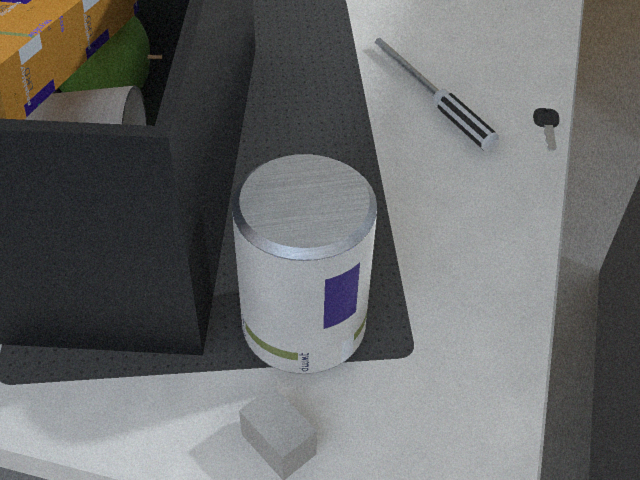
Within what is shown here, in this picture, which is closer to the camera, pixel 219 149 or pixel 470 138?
pixel 219 149

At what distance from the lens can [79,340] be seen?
485 millimetres

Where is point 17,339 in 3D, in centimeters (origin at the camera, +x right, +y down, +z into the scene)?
(-17.7, 5.8, 48.7)

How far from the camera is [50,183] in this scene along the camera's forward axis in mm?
387

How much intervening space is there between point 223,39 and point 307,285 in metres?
0.179

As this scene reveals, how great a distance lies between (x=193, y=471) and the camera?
1.451ft

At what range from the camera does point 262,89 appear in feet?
2.144

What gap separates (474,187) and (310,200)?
0.200 meters

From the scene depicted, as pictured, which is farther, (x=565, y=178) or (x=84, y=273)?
(x=565, y=178)

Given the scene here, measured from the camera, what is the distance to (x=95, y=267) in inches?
17.04

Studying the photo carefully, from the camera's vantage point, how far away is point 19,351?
49.0 centimetres

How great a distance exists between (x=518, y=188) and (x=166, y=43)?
1.005ft

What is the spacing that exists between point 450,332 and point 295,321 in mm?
113

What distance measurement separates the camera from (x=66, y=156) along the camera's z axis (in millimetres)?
374

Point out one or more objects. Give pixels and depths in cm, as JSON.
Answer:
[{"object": "screwdriver", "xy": [448, 104], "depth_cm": 62.4}, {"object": "block", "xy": [278, 432], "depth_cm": 42.9}]

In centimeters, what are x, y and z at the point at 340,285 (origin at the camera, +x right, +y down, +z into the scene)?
(1.0, 2.3, 42.4)

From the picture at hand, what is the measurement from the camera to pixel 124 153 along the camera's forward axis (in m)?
0.371

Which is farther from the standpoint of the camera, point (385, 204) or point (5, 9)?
point (385, 204)
